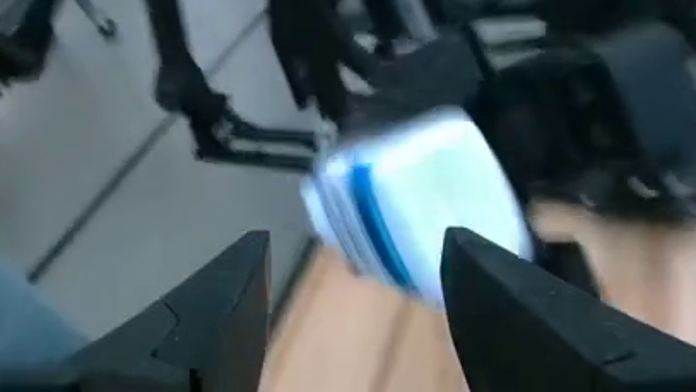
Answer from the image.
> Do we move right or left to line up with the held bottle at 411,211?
Aligning the TCP with the held bottle at 411,211 requires a shift to the right.
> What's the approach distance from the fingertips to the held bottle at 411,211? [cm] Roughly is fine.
The approach depth from the fingertips to the held bottle at 411,211 is about 4 centimeters.
